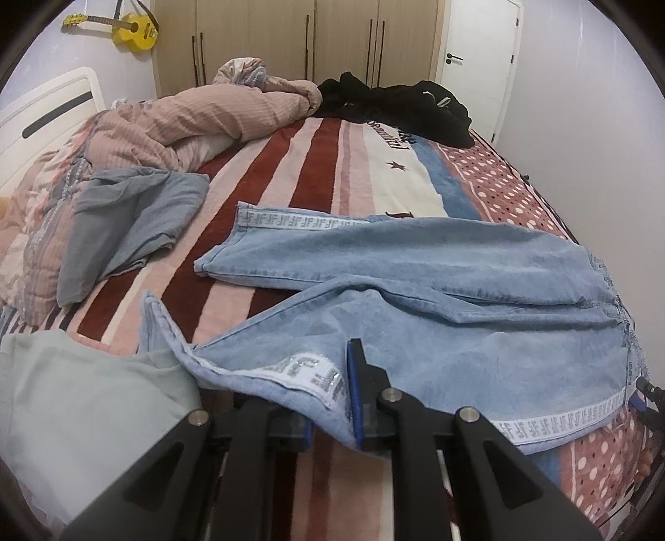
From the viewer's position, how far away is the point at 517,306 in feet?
0.868

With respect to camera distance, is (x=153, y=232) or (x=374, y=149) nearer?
(x=153, y=232)

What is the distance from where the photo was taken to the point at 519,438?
5.38 inches

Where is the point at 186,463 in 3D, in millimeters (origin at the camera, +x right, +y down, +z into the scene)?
(-37, 47, 46)

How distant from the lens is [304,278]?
290mm

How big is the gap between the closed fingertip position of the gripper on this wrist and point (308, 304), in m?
0.120

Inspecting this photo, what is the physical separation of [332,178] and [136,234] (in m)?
0.390

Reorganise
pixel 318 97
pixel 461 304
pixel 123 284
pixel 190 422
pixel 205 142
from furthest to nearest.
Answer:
pixel 318 97 → pixel 205 142 → pixel 123 284 → pixel 461 304 → pixel 190 422

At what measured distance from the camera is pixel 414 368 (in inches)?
7.90

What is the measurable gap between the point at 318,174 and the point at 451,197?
0.924ft

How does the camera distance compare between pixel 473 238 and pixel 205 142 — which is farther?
pixel 205 142

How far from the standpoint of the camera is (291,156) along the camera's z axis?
0.569 metres

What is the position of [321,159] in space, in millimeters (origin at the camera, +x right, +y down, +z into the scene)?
(-22, -284, 553)

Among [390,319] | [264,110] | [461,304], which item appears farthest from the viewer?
[264,110]

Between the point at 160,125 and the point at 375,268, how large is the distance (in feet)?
1.865

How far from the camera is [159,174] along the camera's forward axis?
38.4 cm

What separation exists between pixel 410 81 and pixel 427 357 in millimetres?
1977

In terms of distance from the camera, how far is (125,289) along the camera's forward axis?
298 millimetres

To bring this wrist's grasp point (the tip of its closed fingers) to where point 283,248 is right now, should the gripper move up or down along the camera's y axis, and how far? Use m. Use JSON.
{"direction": "up", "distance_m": 0.075}

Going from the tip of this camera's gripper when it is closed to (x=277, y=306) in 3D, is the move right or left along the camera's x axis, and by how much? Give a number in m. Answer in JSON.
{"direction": "left", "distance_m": 0.053}

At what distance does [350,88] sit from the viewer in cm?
77.2

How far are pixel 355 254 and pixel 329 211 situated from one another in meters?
0.133

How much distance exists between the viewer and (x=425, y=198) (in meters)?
0.454

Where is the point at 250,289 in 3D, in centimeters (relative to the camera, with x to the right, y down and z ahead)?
(-9.7, 1.1, 30.0)

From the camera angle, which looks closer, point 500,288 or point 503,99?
point 500,288

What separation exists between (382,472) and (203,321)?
9.67 inches

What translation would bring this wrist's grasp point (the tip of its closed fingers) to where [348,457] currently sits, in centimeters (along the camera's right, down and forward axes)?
(1.5, 11.8, 5.2)
